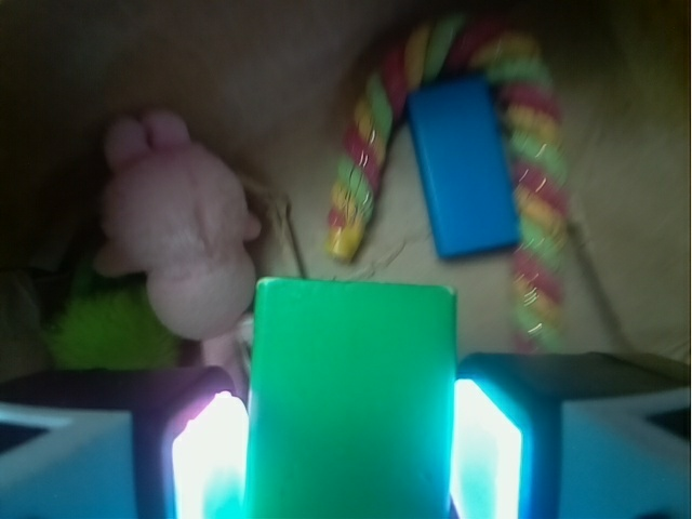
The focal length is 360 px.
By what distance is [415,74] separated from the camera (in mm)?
135

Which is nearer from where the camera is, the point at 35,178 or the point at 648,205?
the point at 35,178

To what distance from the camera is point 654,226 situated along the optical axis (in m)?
0.140

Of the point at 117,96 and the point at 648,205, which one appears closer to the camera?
the point at 117,96

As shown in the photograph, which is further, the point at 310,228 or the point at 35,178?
the point at 310,228

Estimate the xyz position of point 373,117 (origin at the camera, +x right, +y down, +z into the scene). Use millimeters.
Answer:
(18, -58, 141)

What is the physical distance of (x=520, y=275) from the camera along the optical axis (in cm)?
13.9

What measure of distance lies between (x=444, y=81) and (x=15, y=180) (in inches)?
6.16

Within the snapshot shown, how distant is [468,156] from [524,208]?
0.029m

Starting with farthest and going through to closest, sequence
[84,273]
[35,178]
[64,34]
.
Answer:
[84,273] > [35,178] > [64,34]

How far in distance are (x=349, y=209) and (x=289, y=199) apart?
30 mm

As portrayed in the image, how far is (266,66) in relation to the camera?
0.135m

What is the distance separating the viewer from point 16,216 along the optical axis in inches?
4.43

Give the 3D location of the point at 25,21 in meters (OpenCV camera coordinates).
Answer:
(-0.080, -0.064, 0.080)

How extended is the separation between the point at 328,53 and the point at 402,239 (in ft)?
0.271

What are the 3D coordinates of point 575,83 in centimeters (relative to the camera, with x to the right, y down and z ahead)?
(10.7, -7.8, 14.4)

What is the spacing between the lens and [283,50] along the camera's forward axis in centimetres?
13.3

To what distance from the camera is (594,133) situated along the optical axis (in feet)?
0.474

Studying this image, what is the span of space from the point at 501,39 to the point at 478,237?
0.073 m

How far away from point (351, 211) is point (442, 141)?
0.045 meters

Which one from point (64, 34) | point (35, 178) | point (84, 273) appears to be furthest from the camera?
point (84, 273)

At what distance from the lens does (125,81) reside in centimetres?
10.9

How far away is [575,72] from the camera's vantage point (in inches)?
5.65
